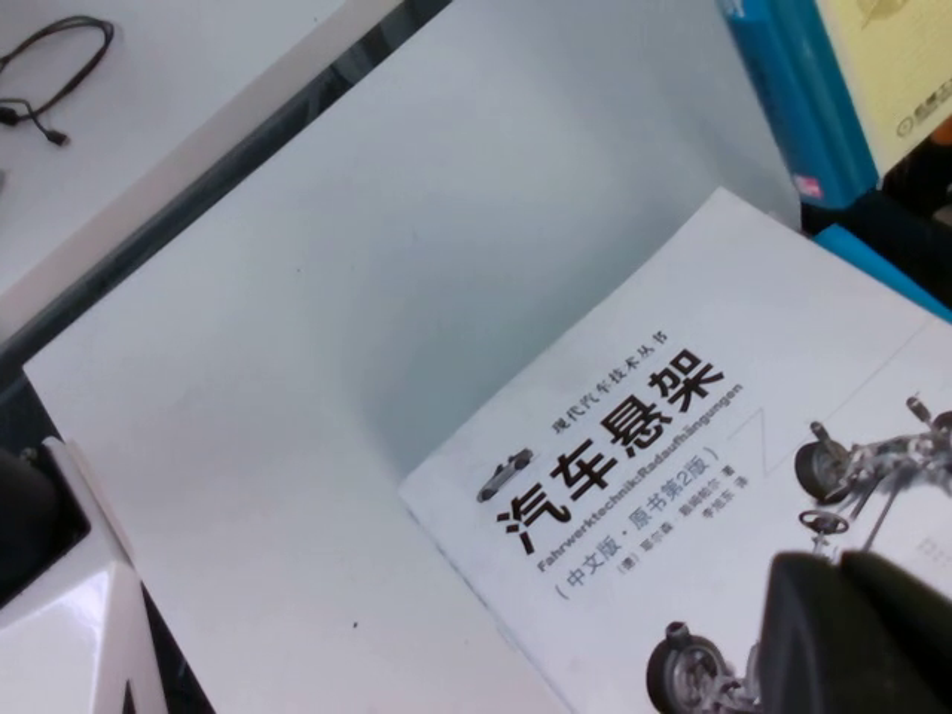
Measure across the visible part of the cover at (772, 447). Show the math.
Actual size ≈ 19.2 cm
Edge pixels: (536, 665), (922, 311)
Size in the image = √((922 - 536)² + (665 - 311)²) = 524 px
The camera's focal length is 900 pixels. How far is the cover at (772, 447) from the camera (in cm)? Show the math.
Distance = focal length × actual size / size in the image = 900 × 19.2 / 524 = 33.0 cm
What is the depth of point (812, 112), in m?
0.325
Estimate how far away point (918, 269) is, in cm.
36.9
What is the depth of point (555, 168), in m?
0.562
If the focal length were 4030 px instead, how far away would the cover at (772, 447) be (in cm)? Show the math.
Distance = focal length × actual size / size in the image = 4030 × 19.2 / 524 = 147.7 cm
